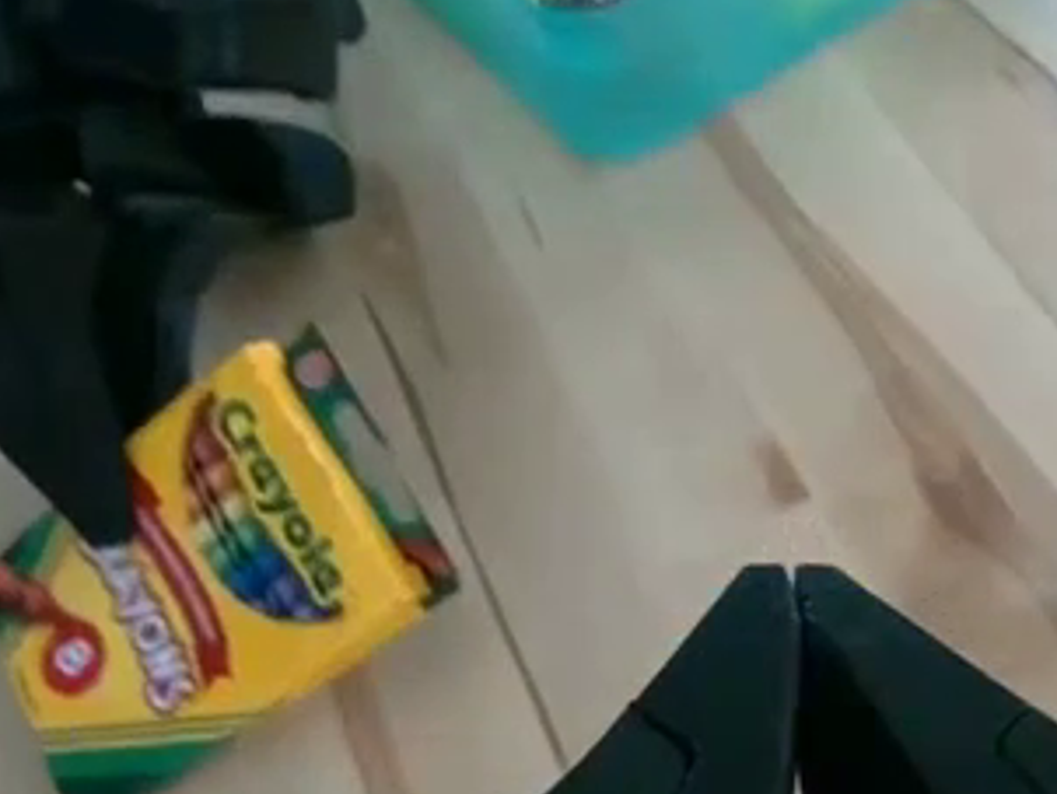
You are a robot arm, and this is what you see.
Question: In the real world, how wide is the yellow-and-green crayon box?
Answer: The yellow-and-green crayon box: about 6.2 centimeters.

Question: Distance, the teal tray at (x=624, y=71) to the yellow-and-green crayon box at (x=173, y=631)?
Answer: It's about 19.9 centimeters.

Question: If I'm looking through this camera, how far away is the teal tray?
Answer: Its depth is about 34.1 centimeters.

